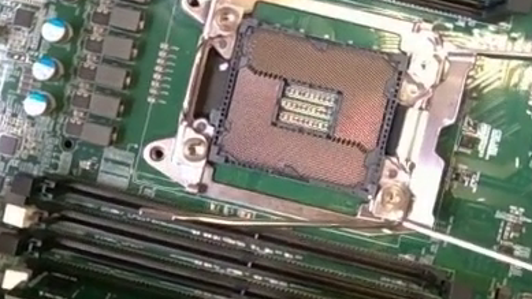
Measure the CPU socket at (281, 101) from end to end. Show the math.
Actual size ≈ 8.5 cm
Endpoints: (191, 79), (438, 140)
Apparent size = √((438 - 191)² + (140 - 79)²) = 254 px
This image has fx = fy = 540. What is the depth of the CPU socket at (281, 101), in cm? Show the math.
Depth = focal length · actual size / apparent size = 540 · 8.5 / 254 = 18.1 cm
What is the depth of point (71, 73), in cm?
19.4
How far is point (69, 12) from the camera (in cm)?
19.4
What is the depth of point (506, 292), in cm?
18.5
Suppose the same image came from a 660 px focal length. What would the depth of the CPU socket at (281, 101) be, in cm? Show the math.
Depth = focal length · actual size / apparent size = 660 · 8.5 / 254 = 22.1 cm
